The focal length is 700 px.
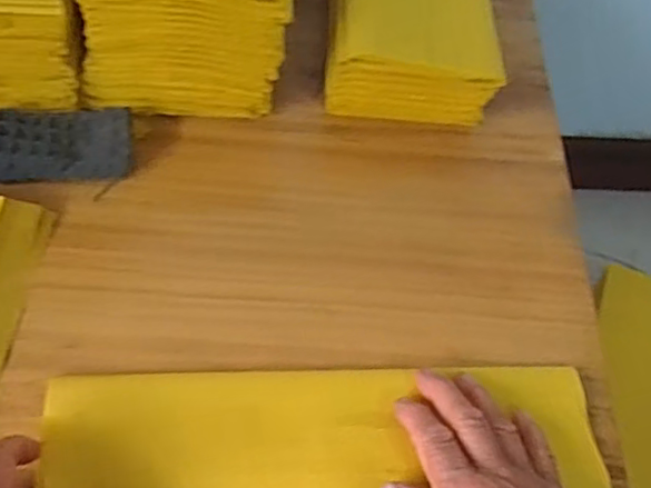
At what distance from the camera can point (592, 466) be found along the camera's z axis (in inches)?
16.06

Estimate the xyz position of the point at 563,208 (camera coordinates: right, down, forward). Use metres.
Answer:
(0.175, -0.026, 0.525)

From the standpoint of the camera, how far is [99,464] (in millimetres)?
378

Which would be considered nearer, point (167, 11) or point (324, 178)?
point (167, 11)

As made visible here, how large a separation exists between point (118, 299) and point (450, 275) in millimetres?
227

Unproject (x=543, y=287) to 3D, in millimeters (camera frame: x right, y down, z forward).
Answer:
(149, 30, 485)

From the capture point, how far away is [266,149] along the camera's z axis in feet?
1.757

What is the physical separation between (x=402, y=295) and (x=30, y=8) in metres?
0.309

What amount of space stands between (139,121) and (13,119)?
88 millimetres

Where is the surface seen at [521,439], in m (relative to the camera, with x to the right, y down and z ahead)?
(0.111, 0.112, 0.398)

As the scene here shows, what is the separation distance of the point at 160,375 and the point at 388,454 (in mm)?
141

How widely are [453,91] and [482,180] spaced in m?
0.071

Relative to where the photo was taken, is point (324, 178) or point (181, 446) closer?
point (181, 446)

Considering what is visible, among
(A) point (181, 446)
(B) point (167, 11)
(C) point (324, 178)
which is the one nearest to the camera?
(A) point (181, 446)

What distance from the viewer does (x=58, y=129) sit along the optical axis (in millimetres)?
497

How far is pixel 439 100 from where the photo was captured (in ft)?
1.733

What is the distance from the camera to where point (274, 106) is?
0.553 metres

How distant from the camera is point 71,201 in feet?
1.590

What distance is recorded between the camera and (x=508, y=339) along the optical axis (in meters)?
0.455

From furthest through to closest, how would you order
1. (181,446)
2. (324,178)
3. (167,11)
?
(324,178), (167,11), (181,446)

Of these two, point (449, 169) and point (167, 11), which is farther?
point (449, 169)

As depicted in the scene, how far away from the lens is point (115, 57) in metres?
0.490

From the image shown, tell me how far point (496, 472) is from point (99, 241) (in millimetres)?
295
